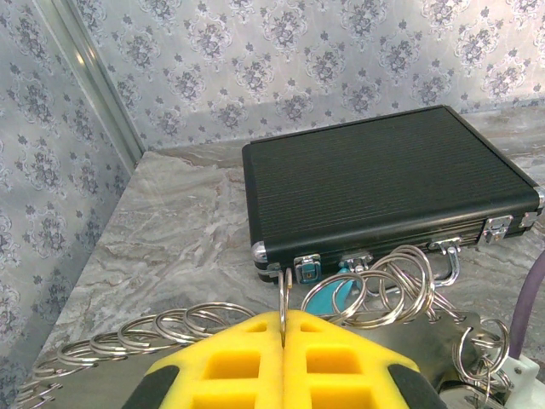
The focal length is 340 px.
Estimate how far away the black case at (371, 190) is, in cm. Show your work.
True size: about 29.3 cm
Edges: (249, 214), (514, 164)
Size in the image = sqrt((514 - 249)^2 + (214 - 164)^2) = 270 px
Distance = focal length * true size / size in the image = 340 * 29.3 / 270 = 36.9 cm
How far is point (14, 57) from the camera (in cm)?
41.0
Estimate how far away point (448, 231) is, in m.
0.33
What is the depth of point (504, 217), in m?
0.33
